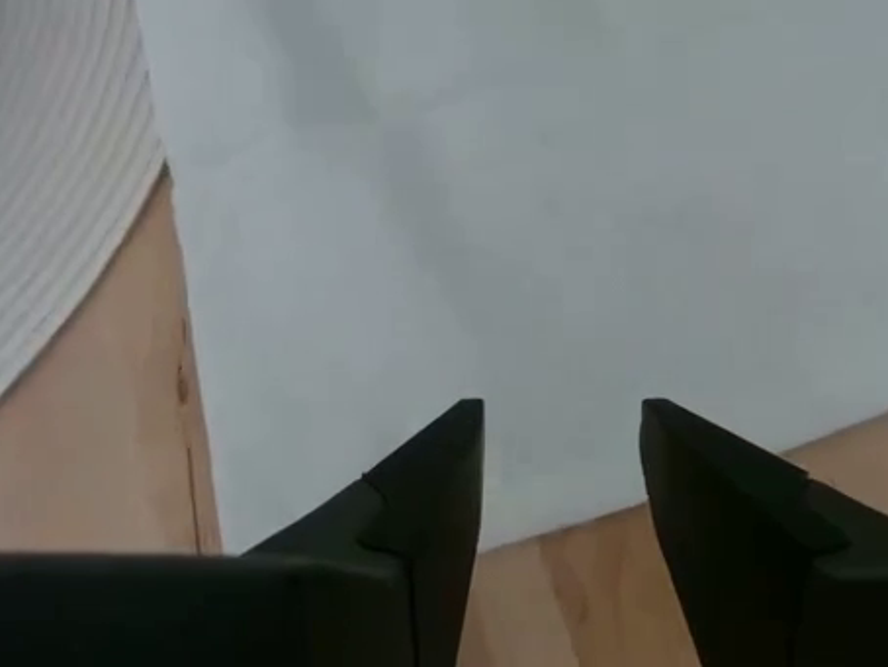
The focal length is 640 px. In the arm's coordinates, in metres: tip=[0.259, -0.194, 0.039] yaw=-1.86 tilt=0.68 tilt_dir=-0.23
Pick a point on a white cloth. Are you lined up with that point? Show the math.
White cloth: pixel (576, 186)
Where the gripper would land if lowered straight down: (558, 460)
Gap right in the picture ≈ 0.007 m
Gap up in the picture ≈ 0.072 m
Picture right, in the arm's axes = (cos(yaw), sin(yaw)) = (cos(-1.86), sin(-1.86)) = (-0.285, -0.958)
Picture up, in the arm's axes = (-sin(yaw), cos(yaw)) = (0.958, -0.285)
Move = gap right × picture right + gap up × picture up = 0.007 × (-0.285, -0.958) + 0.072 × (0.958, -0.285) = (0.067, -0.027) m
New position = tip + move = (0.259, -0.194) + (0.067, -0.027) = (0.326, -0.221) m
Distance to move = √(0.067² + (-0.027)²) = 0.072 m
Lined up (within 0.02 m)? 0.072 ≥ 0.02, so no
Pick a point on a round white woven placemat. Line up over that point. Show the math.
Round white woven placemat: pixel (16, 137)
Where the gripper would land if lowered straight down: (558, 460)
Gap right in the picture ≈ -0.157 m
Gap up in the picture ≈ 0.095 m
Picture right, in the arm's axes = (cos(yaw), sin(yaw)) = (cos(-1.86), sin(-1.86)) = (-0.285, -0.958)
Picture up, in the arm's axes = (-sin(yaw), cos(yaw)) = (0.958, -0.285)
Move = gap right × picture right + gap up × picture up = -0.157 × (-0.285, -0.958) + 0.095 × (0.958, -0.285) = (0.136, 0.123) m
New position = tip + move = (0.259, -0.194) + (0.136, 0.123) = (0.395, -0.071) m
Distance to move = √(0.136² + 0.123²) = 0.183 m
Lined up to begin with (within 0.02 m)? 0.183 ≥ 0.02, so no
